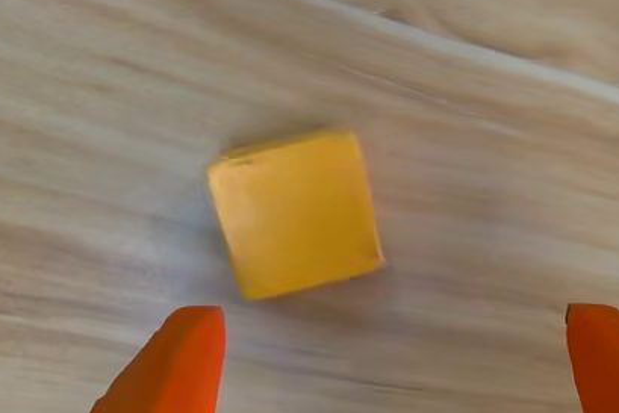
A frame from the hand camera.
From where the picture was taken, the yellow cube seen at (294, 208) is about 16 centimeters away.
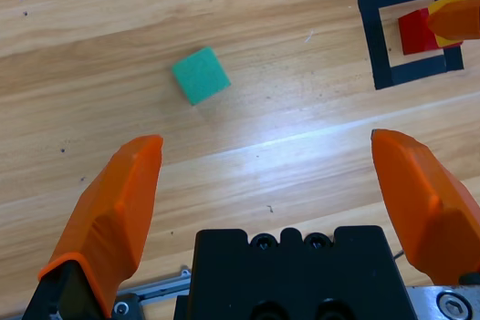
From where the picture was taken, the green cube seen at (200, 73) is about 32 centimeters away.
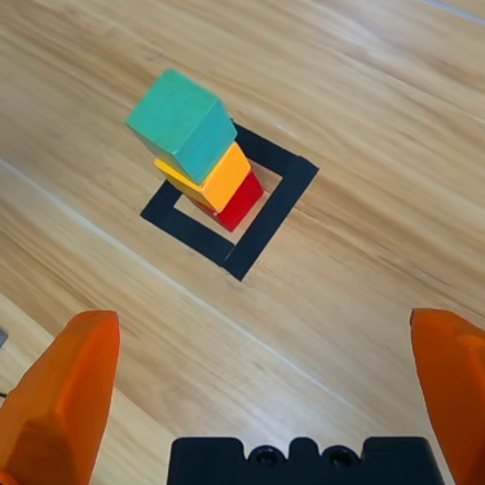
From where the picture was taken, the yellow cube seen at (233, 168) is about 32 centimeters away.
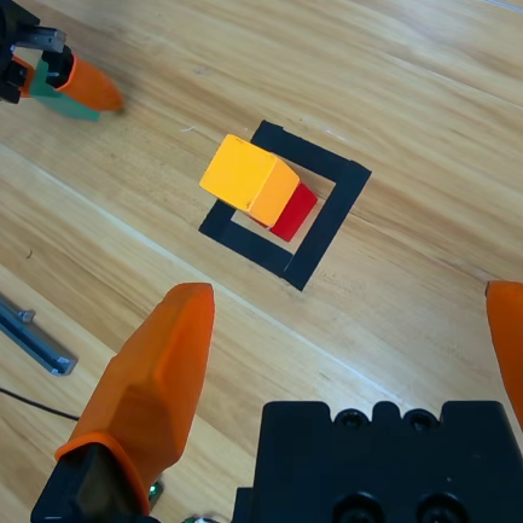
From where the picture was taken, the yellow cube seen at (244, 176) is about 28 centimeters away.
